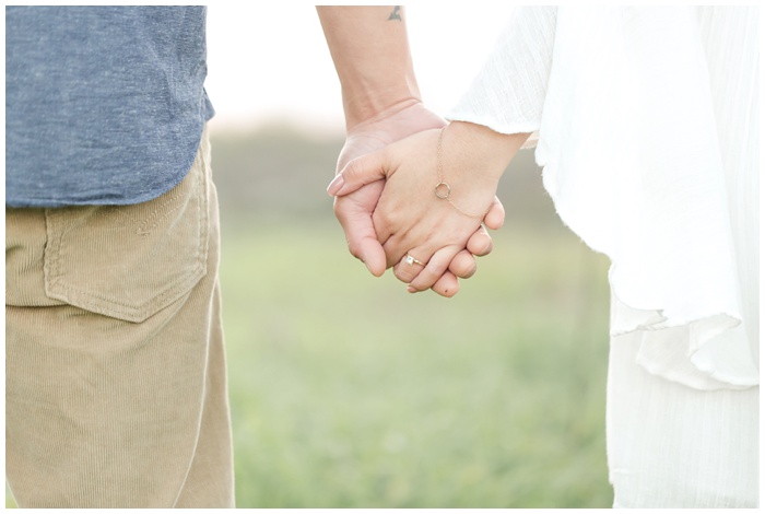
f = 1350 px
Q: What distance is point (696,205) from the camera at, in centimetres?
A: Its depth is about 123.7 centimetres.
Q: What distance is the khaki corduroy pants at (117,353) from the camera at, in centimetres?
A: Its depth is about 119.3 centimetres.
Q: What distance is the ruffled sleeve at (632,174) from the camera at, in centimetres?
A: Its depth is about 124.4 centimetres.
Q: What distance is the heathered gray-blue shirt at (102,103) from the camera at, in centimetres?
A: Its depth is about 112.8 centimetres.
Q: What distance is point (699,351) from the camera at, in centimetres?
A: Its depth is about 127.1 centimetres.
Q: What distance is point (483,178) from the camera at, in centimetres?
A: Its depth is about 136.5 centimetres.
